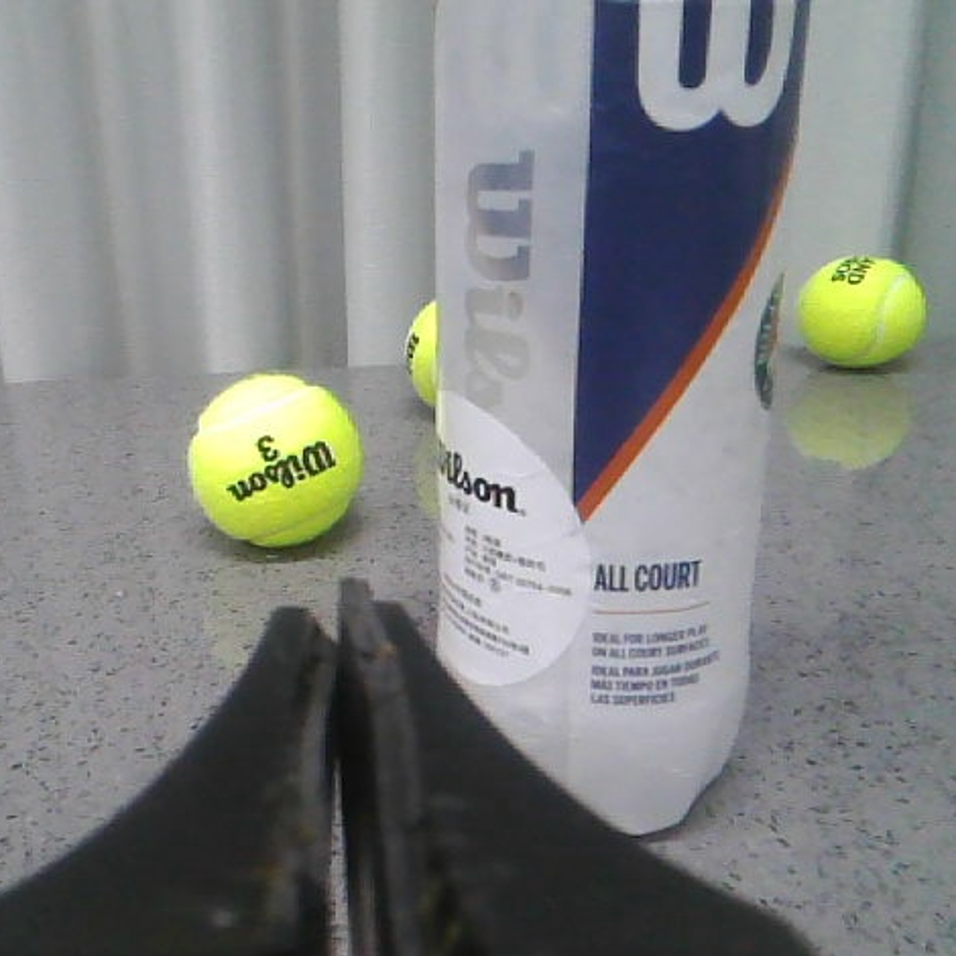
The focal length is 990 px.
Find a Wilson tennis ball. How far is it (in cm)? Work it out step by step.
Location: (420, 350)
Edge pixels: (421, 312), (421, 395)
Apparent size = 395 - 312 = 83 px
Real size: about 4.5 cm
Distance from the camera = focal length * real size / apparent size = 990 * 4.5 / 83 = 53.7 cm
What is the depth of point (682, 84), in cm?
17.8
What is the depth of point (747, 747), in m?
0.27
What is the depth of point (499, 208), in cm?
19.6
